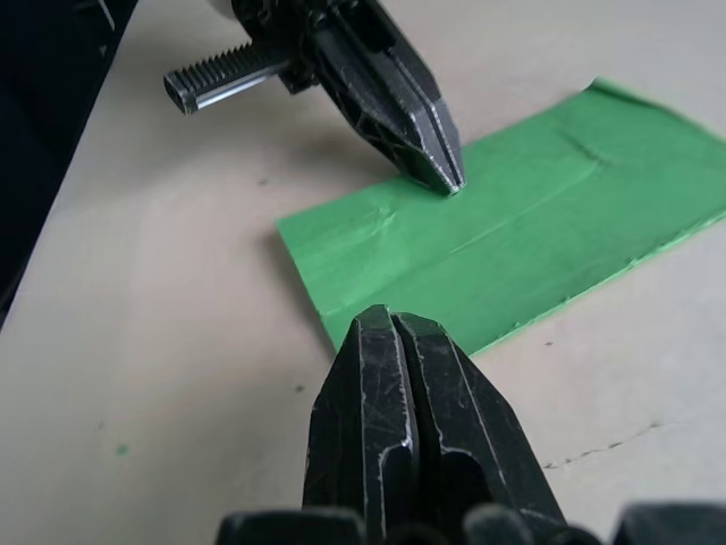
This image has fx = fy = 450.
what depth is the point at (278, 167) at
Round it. 18 cm
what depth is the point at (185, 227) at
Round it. 17 cm
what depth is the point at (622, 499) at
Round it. 10 cm
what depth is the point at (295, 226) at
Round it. 15 cm
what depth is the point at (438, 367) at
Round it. 7 cm
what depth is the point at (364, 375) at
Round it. 7 cm
